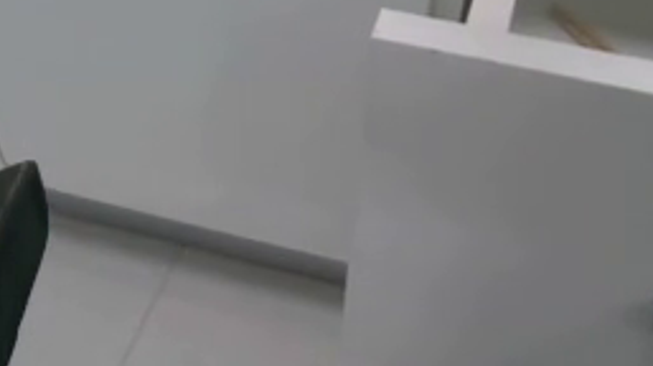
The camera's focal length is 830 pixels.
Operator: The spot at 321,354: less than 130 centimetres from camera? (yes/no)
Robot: Yes.
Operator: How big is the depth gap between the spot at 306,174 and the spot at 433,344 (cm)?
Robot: 26.5 centimetres.
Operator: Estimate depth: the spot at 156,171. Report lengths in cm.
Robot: 71.1 centimetres.
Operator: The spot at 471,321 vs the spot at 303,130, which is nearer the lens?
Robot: The spot at 471,321.
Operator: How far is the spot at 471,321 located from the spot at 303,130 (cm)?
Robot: 28.6 centimetres.
